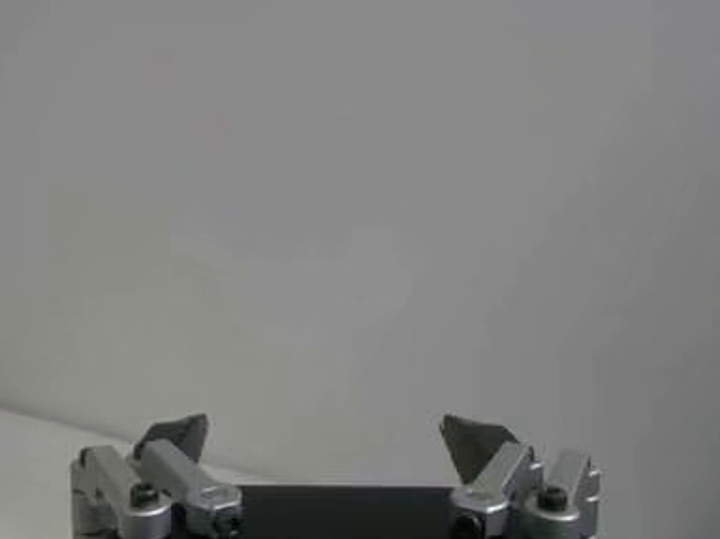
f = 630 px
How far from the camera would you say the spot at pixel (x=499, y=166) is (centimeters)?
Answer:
51.3 cm
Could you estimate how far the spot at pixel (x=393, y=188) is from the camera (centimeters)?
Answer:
52.3 cm
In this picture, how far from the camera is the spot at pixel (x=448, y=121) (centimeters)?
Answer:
51.4 cm
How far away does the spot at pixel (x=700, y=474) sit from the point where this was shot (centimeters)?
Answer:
52.4 cm
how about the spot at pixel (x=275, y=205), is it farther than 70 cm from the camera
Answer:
No
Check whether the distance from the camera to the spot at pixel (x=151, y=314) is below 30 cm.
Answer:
No
